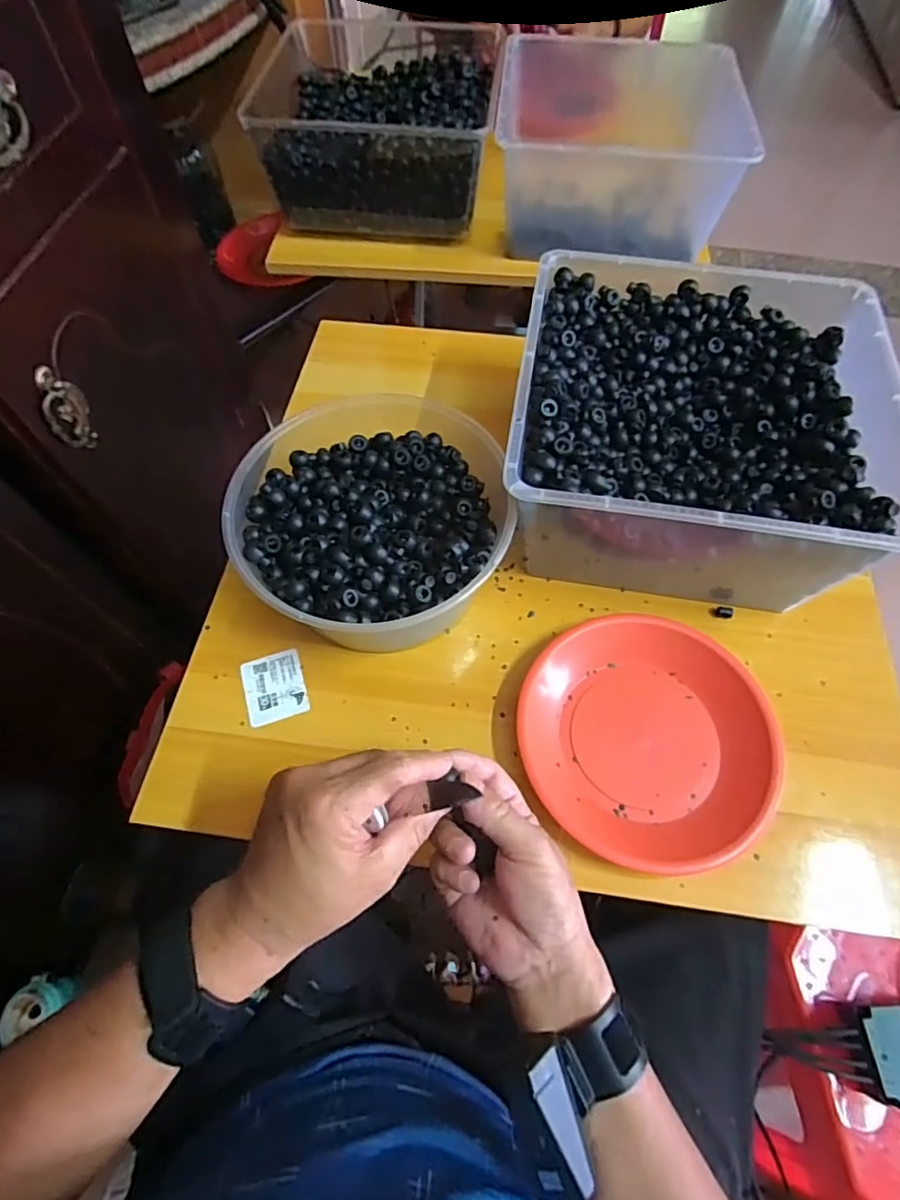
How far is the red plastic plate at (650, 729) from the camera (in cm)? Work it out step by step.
Opposite edges: (517, 744), (783, 744)
True span ≈ 21.5 cm
Apparent span = 783 − 517 = 266 px
Focal length ≈ 570 px
Distance = focal length × true span / apparent span = 570 × 21.5 / 266 = 46.1 cm
